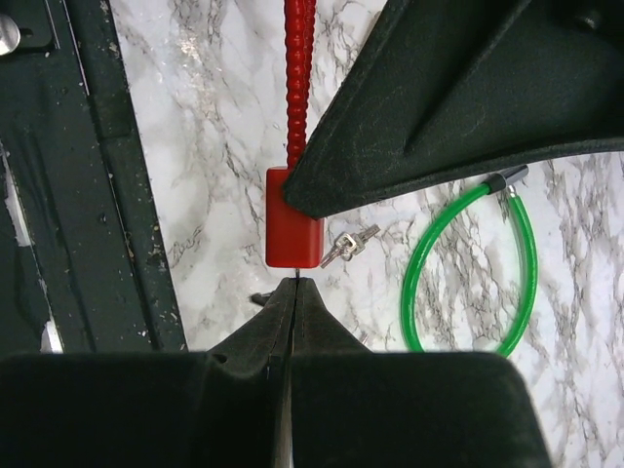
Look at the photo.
The depth of the spot at (183, 247) exceeds that of the spot at (297, 169) by 21.0cm.
The depth of the spot at (576, 419) exceeds that of the spot at (66, 116) by 24.2cm.
The camera's distance to the spot at (11, 270) comes out to 27.1cm.
From the lens, the spot at (170, 306) is about 31.9cm away.
